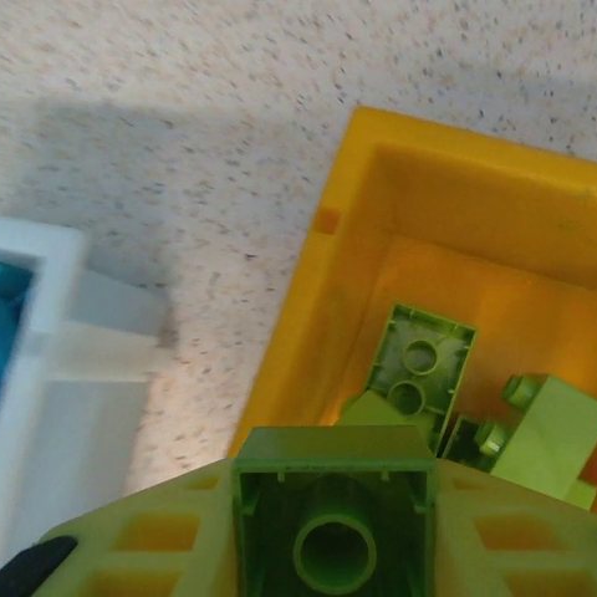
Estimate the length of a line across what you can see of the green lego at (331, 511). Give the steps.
True size: about 3.0 cm
Edge pixels: (235, 511), (433, 511)
Size in pixels = 433 - 235 = 198 px
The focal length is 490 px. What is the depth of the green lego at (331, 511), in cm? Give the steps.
Distance from the camera = focal length * true size / size in pixels = 490 * 3.0 / 198 = 7.4 cm
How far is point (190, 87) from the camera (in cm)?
23.7
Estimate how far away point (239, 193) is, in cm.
22.2
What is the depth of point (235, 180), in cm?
22.3
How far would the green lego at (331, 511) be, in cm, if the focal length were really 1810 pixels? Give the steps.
Distance from the camera = focal length * true size / size in pixels = 1810 * 3.0 / 198 = 27.4 cm
